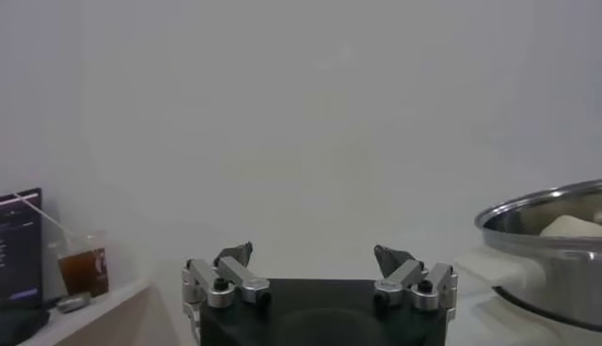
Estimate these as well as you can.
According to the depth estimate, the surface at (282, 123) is 68.0 cm from the camera.
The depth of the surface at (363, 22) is 67.2 cm.
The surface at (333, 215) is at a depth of 67.9 cm.
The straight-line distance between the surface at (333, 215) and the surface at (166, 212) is 37.5 cm.
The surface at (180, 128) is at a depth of 69.1 cm.
